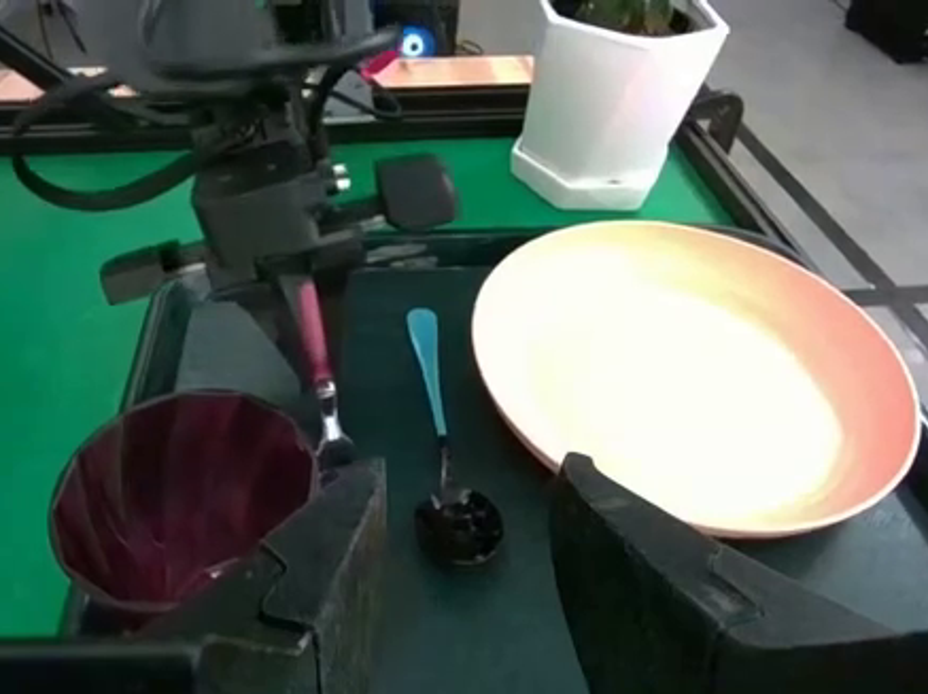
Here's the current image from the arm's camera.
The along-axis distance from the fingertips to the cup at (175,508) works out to 15.0 cm.
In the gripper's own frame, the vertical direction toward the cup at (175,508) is down.
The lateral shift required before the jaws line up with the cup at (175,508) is 10.9 cm to the left.
